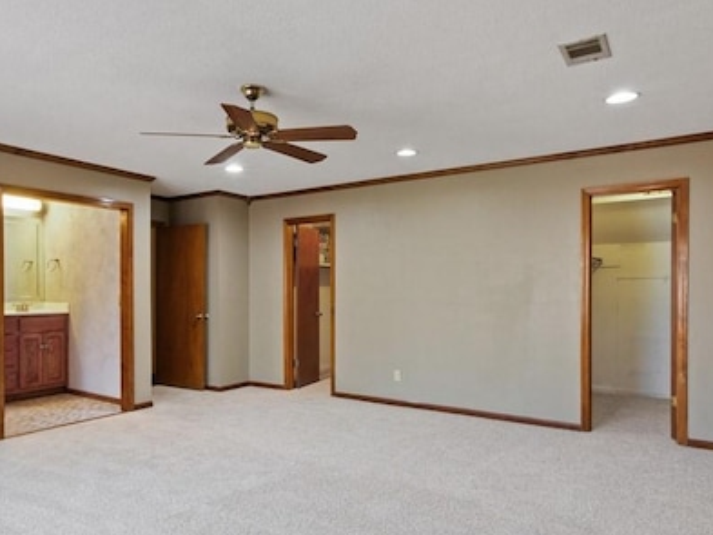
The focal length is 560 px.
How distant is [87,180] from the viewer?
503cm

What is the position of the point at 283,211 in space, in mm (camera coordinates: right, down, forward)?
(-896, -670, 6782)

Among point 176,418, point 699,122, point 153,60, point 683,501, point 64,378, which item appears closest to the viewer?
point 153,60

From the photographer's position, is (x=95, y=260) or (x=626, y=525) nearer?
(x=626, y=525)

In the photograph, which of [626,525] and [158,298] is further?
[158,298]

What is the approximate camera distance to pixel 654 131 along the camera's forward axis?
445 centimetres

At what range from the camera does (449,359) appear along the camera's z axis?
5593 millimetres

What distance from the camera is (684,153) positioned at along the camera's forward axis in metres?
4.67

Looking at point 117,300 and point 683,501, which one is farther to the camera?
point 117,300

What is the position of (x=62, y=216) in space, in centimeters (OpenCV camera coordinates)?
(-346, -60, 633)

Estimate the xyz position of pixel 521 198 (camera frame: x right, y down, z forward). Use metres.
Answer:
(1.47, -0.61, 5.31)

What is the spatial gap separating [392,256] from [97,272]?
3204 mm

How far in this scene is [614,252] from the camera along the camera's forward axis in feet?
23.1

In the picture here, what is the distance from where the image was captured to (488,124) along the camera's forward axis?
4.13 m

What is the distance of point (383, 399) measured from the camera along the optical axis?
593 cm

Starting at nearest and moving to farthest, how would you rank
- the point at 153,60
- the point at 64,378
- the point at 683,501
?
the point at 153,60
the point at 683,501
the point at 64,378

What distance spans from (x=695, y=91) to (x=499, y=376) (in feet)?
9.06

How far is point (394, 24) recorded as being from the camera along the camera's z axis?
8.40 feet

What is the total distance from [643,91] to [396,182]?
2731 mm

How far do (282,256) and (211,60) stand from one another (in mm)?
4077

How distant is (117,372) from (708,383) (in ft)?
17.3

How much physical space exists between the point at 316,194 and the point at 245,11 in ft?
13.6

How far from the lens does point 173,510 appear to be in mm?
2911
